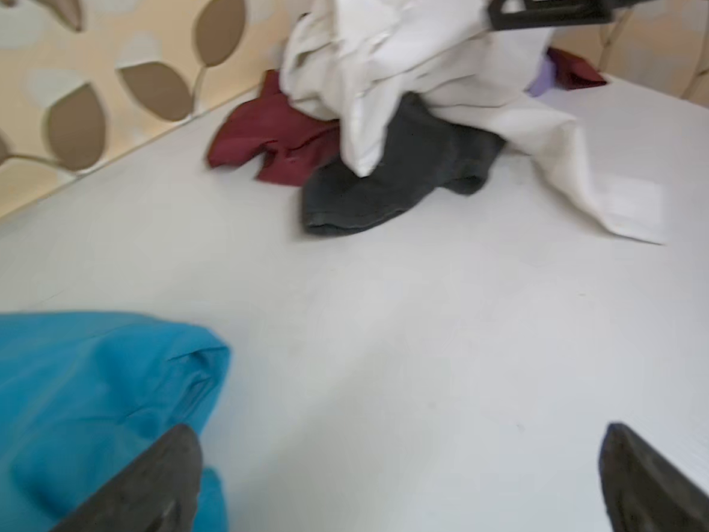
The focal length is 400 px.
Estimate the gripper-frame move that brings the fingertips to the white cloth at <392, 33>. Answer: left by 0.2 inches, up by 2.3 inches and forward by 15.7 inches
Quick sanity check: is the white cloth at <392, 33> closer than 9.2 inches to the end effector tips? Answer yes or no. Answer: no
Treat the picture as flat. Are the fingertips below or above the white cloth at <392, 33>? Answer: below
